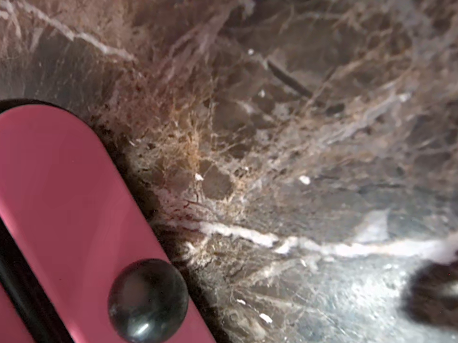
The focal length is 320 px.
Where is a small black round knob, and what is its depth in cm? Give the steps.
Location: (149, 296)
Opposite edges: (120, 274), (176, 330)
Apparent span = √((176 − 120)² + (330 − 274)²) = 79 px
True span ≈ 2.9 cm
Depth = focal length × true span / apparent span = 320 × 2.9 / 79 = 11.7 cm
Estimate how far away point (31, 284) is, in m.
0.112
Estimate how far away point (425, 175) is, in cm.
8.5
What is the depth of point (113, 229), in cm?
13.7
